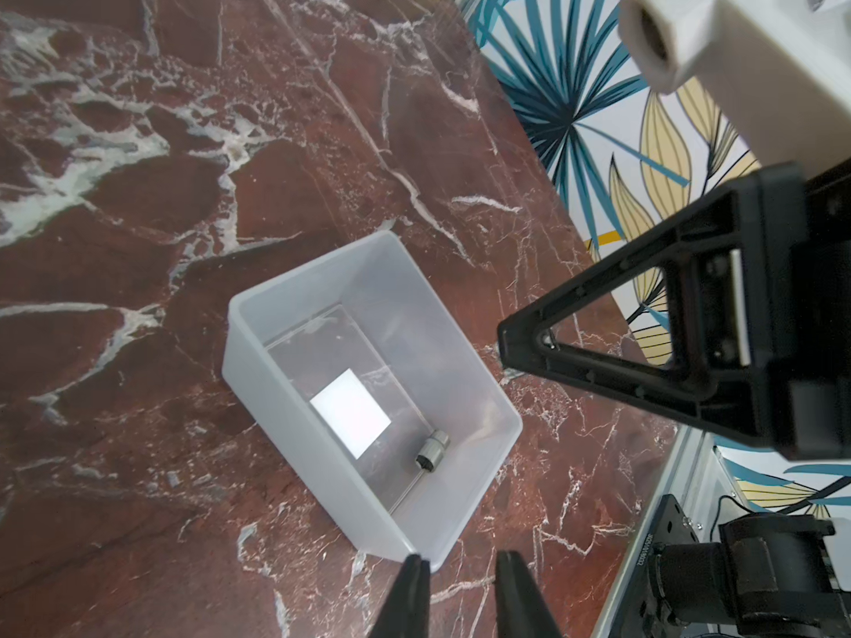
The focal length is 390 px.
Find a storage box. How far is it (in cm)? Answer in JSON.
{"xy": [352, 312], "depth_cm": 27.9}
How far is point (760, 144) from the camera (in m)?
0.127
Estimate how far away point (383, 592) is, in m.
0.229
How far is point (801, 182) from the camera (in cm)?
9.4
